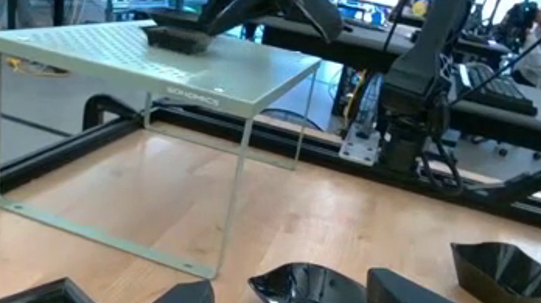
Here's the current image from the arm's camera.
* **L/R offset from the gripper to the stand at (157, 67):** left: 7.6 cm
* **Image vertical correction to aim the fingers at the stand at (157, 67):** up
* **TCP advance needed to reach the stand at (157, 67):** 31.5 cm
